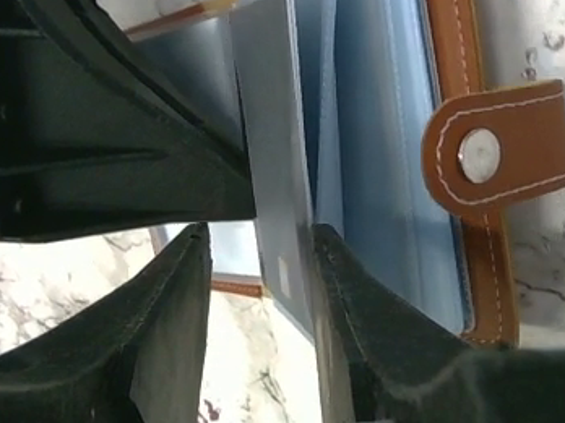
From the camera's point of view, is pixel 289,107 or pixel 309,396 farther away? pixel 309,396
Checking: how far is pixel 62,287 from my camera right now? Use cm. 35.7 centimetres
Depth to pixel 54,175, please. Use cm. 18.6 centimetres
From where the camera sits, does pixel 393,365 lie nearer than pixel 390,55? yes
Estimate the camera's range to pixel 124,399. Use cm. 7.0 centimetres
dist pixel 62,287 to pixel 124,399? Use cm. 30.6 centimetres
